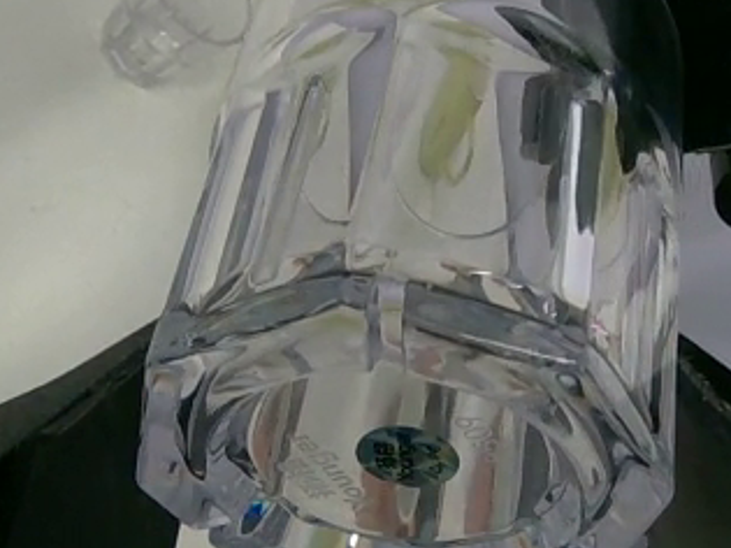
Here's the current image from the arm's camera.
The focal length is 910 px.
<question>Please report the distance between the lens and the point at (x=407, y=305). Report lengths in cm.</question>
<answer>Somewhere near 9.4 cm.</answer>
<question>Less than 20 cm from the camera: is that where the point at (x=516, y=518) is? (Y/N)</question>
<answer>Y</answer>
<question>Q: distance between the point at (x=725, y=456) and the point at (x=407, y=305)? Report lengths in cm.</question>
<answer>Estimated: 3.8 cm.</answer>
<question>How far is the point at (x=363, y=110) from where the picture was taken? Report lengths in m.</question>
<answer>Around 0.110 m.</answer>
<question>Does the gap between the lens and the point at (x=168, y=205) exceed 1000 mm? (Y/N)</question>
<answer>N</answer>
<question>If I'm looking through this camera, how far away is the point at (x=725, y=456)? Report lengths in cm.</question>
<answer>It's 9.6 cm away.</answer>
